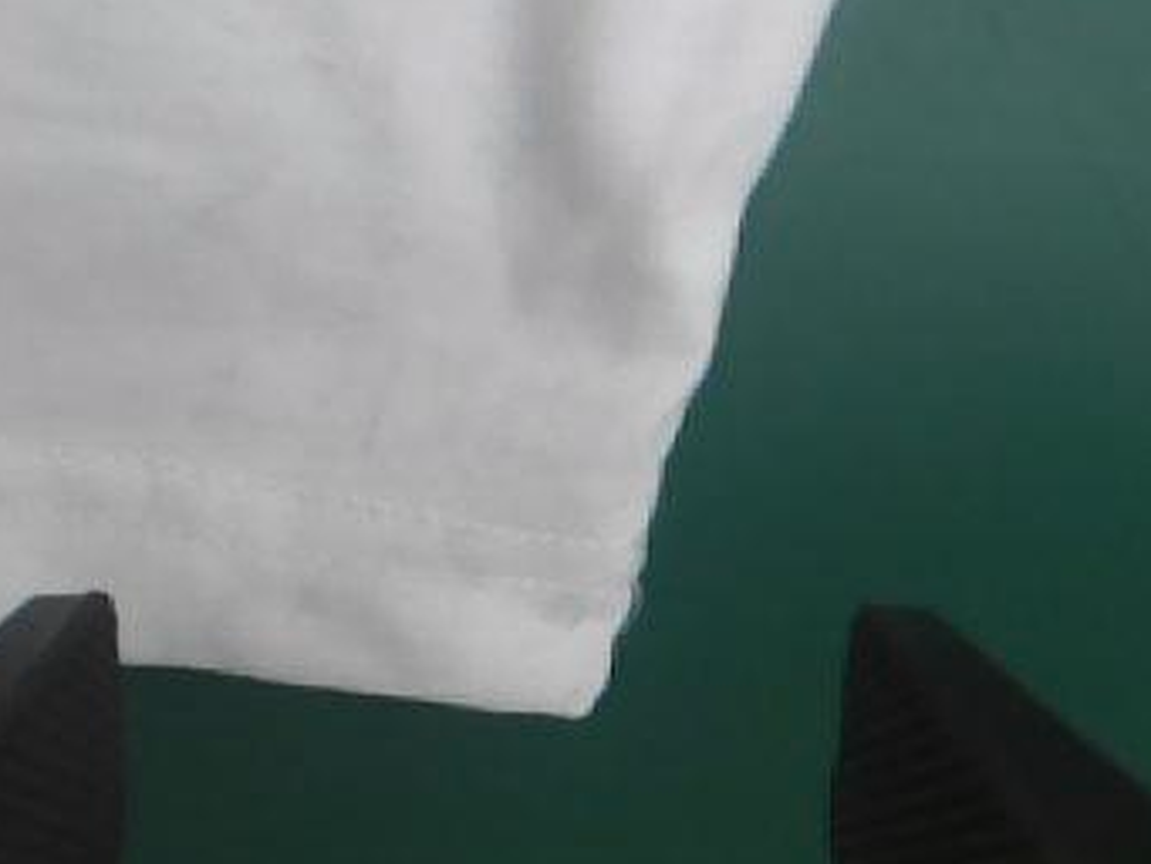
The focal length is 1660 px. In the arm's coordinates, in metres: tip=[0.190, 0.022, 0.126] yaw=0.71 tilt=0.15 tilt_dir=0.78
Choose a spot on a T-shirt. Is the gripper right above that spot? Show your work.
T-shirt: at (65, 59)
Spot straight below the gripper: (407, 430)
Gap right in the image ~ -0.031 m
Gap up in the image ~ 0.037 m
Image right, in the arm's axes = (cos(yaw), sin(yaw)) = (cos(0.71), sin(0.71)) = (0.758, 0.652)
Image up, in the arm's axes = (-sin(yaw), cos(yaw)) = (-0.652, 0.758)
Move = gap right * image right + gap up * image up = -0.031 * (0.758, 0.652) + 0.037 * (-0.652, 0.758) = (-0.048, 0.008) m
New position = tip + move = (0.190, 0.022) + (-0.048, 0.008) = (0.142, 0.030) m
Length of the move = sqrt((-0.048)**2 + 0.008**2) = 0.049 m
Lined up (within 0.02 m)? 0.049 >= 0.02, so no
